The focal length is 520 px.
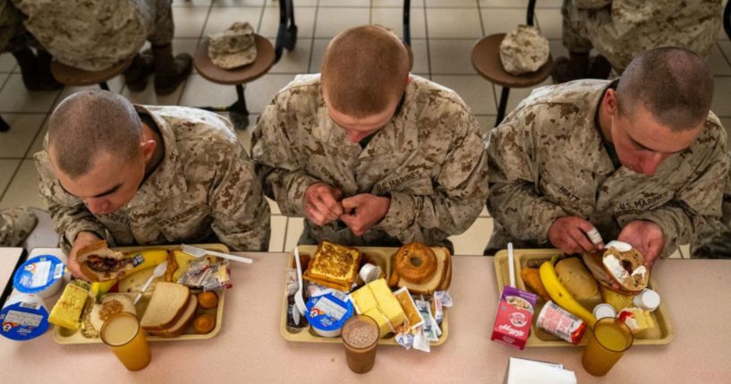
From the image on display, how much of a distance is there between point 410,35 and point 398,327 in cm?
354

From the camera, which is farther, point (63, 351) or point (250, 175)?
point (250, 175)

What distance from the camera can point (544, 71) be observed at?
330 cm

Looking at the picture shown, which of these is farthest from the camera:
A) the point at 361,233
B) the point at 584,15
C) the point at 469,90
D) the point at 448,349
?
the point at 469,90

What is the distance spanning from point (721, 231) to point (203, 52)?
3162 mm

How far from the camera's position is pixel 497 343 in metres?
1.60

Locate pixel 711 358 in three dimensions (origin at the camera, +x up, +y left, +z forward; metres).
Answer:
(-0.50, -1.04, 1.57)

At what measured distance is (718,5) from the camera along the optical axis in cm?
295

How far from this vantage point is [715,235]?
216 centimetres

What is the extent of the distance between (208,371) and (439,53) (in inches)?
143

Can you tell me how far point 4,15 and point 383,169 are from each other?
286 centimetres

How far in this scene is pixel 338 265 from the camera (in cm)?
173

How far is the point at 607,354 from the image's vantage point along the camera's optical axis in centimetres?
145

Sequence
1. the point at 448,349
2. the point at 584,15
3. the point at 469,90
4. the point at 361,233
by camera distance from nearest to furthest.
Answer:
the point at 448,349
the point at 361,233
the point at 584,15
the point at 469,90

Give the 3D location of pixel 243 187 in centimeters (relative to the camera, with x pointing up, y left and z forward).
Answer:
(2, 45, 191)

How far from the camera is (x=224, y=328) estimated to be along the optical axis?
165cm

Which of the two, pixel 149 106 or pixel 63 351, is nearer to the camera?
pixel 63 351

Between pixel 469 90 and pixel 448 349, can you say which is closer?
pixel 448 349

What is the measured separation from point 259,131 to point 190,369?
874mm

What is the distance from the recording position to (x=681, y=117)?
1511mm

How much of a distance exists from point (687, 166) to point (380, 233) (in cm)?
115

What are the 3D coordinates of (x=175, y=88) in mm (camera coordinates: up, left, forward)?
(850, 1553, 4254)

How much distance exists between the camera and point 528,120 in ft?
6.13
